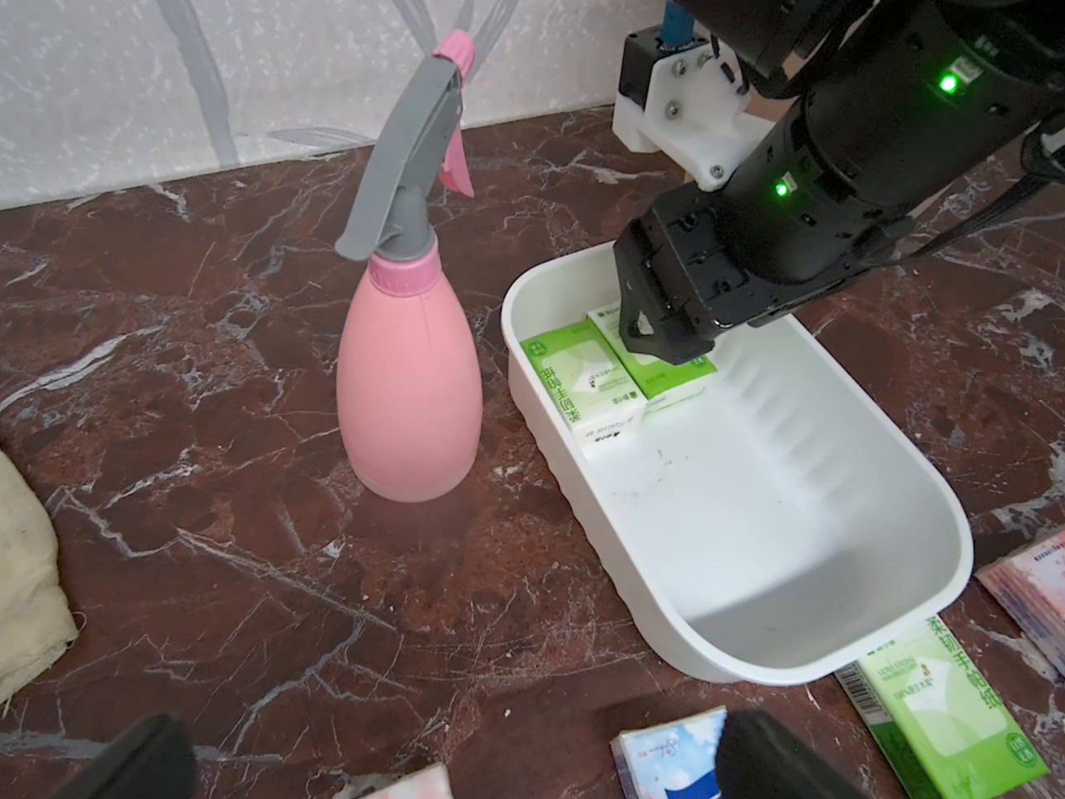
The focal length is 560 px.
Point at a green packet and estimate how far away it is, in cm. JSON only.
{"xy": [953, 743], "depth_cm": 24.4}
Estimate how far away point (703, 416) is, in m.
0.364
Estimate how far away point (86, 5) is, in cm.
41.5
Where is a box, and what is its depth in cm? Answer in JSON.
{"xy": [662, 756], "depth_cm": 24.2}
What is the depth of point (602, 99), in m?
0.604
